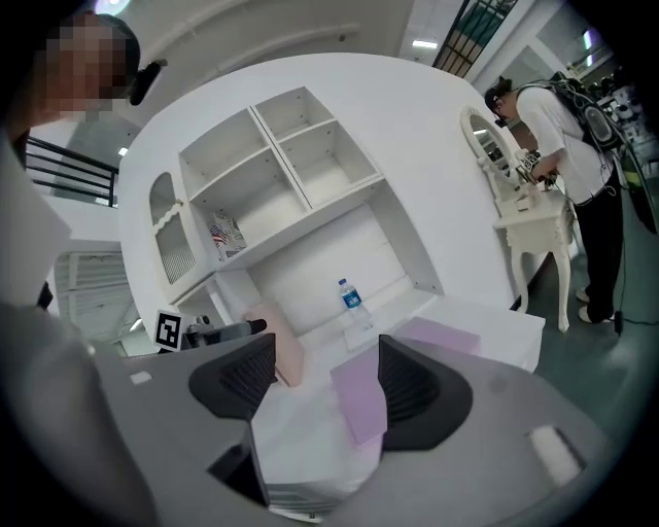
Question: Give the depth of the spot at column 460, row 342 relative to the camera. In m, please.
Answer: 0.259 metres

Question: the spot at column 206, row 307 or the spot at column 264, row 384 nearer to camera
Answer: The spot at column 264, row 384

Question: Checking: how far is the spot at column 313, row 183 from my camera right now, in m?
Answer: 0.744 metres

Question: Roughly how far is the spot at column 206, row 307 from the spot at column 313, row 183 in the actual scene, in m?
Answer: 0.820 metres

